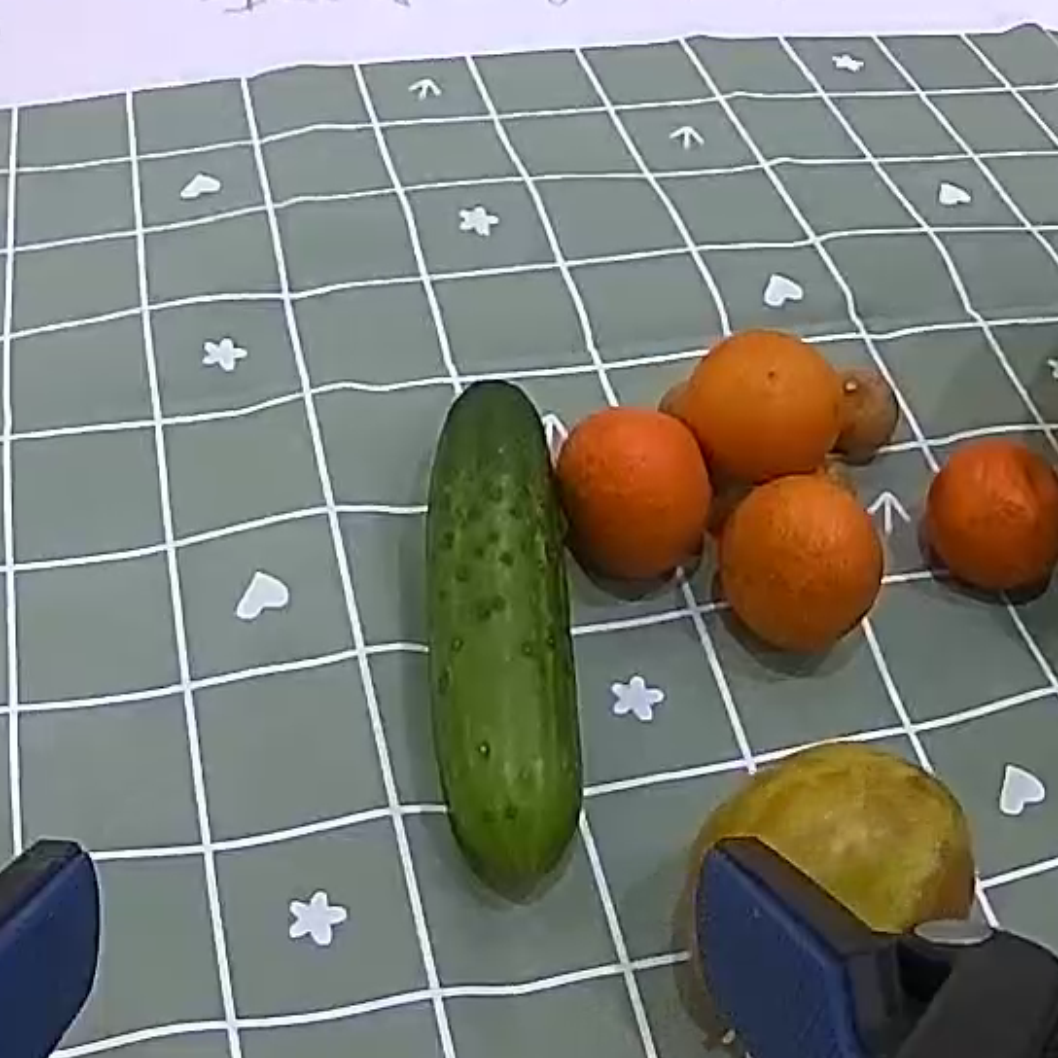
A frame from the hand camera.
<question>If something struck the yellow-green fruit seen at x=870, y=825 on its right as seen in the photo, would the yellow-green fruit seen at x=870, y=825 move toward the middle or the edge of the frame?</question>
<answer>the middle</answer>
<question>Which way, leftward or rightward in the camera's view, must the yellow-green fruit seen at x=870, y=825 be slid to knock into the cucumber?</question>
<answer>leftward</answer>
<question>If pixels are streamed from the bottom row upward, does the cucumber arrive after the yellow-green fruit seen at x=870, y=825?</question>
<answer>yes</answer>
